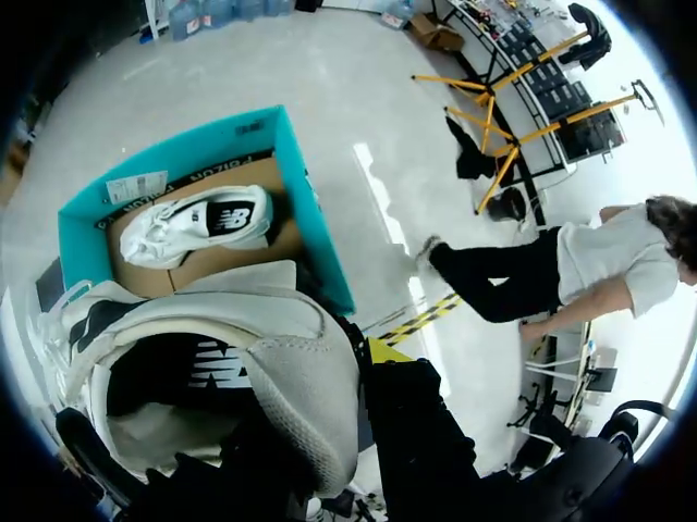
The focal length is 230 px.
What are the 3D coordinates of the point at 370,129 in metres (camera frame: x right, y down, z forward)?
(0.142, -0.817, 1.334)

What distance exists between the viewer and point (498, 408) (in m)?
1.67

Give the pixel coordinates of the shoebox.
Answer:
(318, 233)

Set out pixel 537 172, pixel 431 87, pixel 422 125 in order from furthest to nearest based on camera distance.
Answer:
pixel 537 172, pixel 431 87, pixel 422 125

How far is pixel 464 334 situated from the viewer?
58.68 inches

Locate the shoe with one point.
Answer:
[202,228]

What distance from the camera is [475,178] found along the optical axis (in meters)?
1.61

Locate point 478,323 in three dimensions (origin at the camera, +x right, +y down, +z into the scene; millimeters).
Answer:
(1015, 531, 1548)

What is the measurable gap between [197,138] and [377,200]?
3.779 ft

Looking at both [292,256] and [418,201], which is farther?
[418,201]

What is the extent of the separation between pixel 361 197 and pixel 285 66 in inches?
44.36

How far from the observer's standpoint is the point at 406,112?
1452mm

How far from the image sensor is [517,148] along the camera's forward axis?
1286 mm

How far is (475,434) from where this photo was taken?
155.1 cm

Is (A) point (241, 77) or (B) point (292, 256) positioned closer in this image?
(B) point (292, 256)

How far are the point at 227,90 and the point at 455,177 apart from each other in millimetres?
1731

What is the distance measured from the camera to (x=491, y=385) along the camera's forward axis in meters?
1.61

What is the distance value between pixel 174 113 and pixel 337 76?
1.14 m

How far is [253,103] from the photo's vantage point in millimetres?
1096
